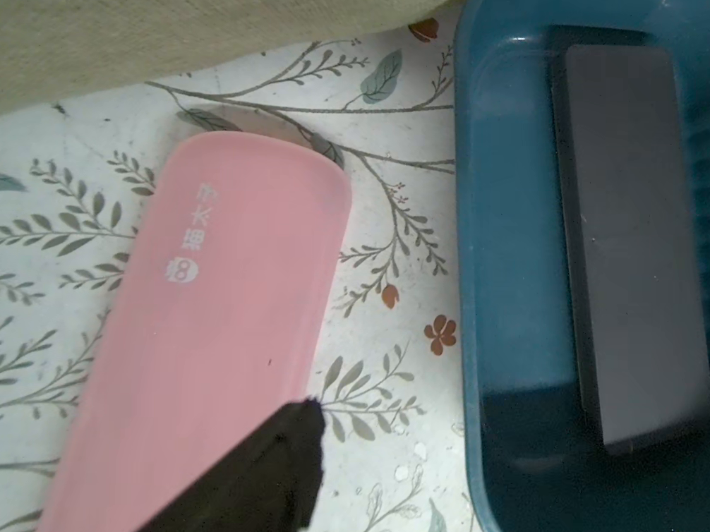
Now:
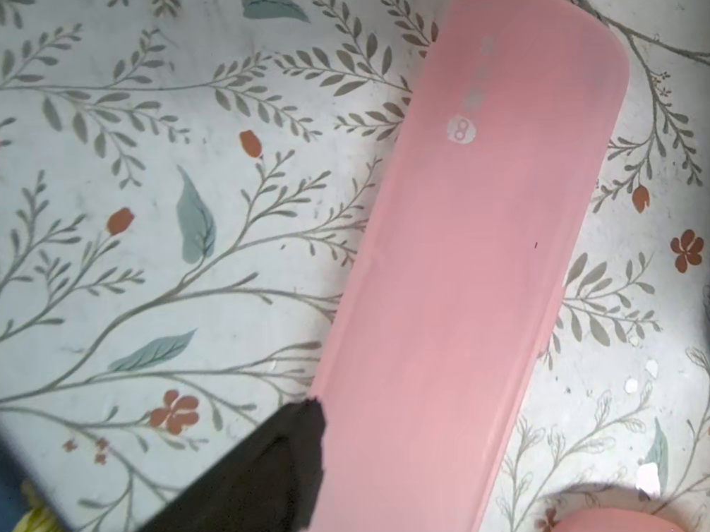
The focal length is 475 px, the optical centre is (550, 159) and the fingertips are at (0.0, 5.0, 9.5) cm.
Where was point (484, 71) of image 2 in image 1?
[210, 211]
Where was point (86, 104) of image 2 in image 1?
out of view
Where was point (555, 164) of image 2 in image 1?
[284, 283]
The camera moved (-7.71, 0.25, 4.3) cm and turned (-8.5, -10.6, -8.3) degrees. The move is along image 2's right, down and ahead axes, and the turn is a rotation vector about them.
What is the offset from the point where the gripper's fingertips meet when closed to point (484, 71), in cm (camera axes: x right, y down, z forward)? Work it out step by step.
Same point in image 1: (210, 211)
Lens distortion: small
Corrected for the turn = (210, 211) rotated by (8.5, 10.6, 8.3) degrees = (329, 100)
Shift in x = 329 − 484 = -155 px
Pixels from centre = 329 − 550 = -221 px
Depth = (focal length × move right − pixels from centre × move ahead) / shift = (475 × (-7.71) − (-221) × 4.3) / (-155) = (-3662.25 − (-950.3)) / (-155) = -2711.95 / (-155) = 17.5 cm
Right of the camera ≈ -2.4 cm
Down from the camera ≈ -3.0 cm
From the fingertips = (right, down, depth) − fingertips = (-2.4, -3.0, 17.5) − (0.0, 5.0, 9.5) = (-2.4, -8.0, 8.0) cm
Between the fingers? no
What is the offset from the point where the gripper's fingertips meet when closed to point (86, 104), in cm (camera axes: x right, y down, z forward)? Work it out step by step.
Same point in image 1: out of view, so can't triangulate
Estimated depth ≈ 16.3 cm
Right of the camera = (x − centre x) × depth / focal length = (86 − 550) × 16.3 / 475 = -15.9 cm
Down from the camera = (y − centre y) × depth / focal length = (104 − 159) × 16.3 / 475 = -1.9 cm
From the fingertips = (right, down, depth) − fingertips = (-15.9, -1.9, 16.3) − (0.0, 5.0, 9.5) = (-15.9, -6.9, 6.8) cm
Between the fingers? no
